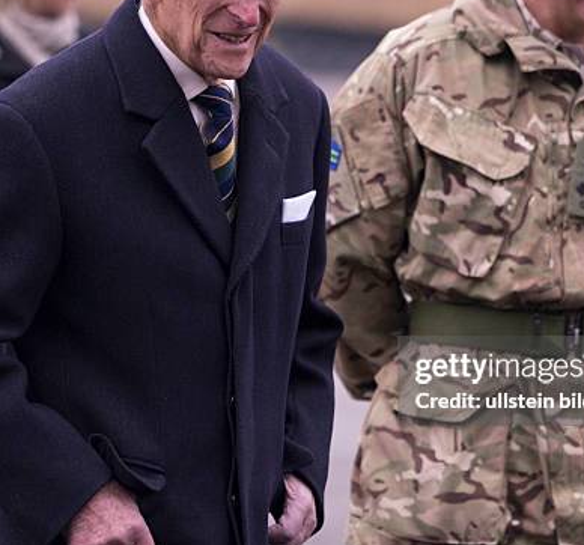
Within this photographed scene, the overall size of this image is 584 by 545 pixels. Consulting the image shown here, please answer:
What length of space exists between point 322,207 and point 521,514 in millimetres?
1016

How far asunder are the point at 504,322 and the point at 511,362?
0.25ft

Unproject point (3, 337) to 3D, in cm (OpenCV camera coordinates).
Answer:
(-40, 9, 615)

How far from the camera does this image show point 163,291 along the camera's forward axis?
634 centimetres

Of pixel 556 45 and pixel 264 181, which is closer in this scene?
pixel 264 181

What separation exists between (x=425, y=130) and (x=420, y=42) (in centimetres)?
25

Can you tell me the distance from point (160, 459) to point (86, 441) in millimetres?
136

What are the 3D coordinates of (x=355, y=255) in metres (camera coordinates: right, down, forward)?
(0.12, -0.03, 8.47)

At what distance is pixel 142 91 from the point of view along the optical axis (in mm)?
6382

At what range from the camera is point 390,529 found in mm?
8144

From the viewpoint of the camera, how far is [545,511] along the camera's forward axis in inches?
316

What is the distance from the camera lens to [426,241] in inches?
320

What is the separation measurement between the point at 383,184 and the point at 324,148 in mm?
1019

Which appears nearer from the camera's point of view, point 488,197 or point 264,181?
point 264,181

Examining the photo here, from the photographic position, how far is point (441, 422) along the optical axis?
8087 mm

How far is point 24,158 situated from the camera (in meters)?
6.16

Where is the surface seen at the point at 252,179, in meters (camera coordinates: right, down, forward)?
(-0.06, -0.14, 6.58)

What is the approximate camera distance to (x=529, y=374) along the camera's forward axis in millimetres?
7992

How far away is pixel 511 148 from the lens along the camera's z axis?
8.00 metres

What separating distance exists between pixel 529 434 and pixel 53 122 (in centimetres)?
203

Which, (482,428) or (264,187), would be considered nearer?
(264,187)
